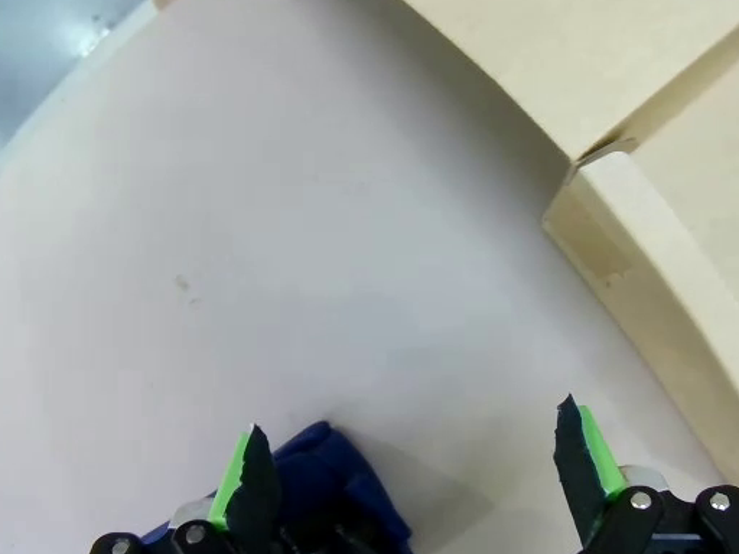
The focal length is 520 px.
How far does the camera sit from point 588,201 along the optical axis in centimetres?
16.8

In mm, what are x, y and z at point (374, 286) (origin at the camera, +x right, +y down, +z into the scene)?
(2, 5, 252)

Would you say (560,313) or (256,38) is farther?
(256,38)

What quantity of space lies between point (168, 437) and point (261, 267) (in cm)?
10.7

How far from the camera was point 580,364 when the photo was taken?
23.2 cm

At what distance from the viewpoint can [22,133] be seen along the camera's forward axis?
30.7 cm

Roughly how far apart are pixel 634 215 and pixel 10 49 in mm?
1874

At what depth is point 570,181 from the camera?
0.171m

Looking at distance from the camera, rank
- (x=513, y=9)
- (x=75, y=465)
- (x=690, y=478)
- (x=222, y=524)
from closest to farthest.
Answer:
(x=222, y=524), (x=513, y=9), (x=690, y=478), (x=75, y=465)

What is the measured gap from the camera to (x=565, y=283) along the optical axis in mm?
237

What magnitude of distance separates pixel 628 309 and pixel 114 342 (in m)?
0.264

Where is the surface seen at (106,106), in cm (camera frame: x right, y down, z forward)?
(-16.9, -10.9, 29.3)

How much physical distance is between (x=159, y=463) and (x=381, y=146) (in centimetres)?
20.9

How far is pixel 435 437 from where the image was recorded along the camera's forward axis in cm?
23.9

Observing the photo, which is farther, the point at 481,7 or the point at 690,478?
the point at 690,478

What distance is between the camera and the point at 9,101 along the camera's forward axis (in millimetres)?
1335

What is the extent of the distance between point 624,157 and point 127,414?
0.272 m

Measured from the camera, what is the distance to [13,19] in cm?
131.1

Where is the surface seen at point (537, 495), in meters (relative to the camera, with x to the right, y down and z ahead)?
(0.080, 0.105, 0.228)

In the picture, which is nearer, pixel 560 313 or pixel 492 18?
pixel 492 18

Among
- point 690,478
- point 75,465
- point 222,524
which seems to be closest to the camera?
point 222,524

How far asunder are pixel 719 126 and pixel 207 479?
1.096 ft

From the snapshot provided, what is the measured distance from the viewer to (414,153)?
256mm
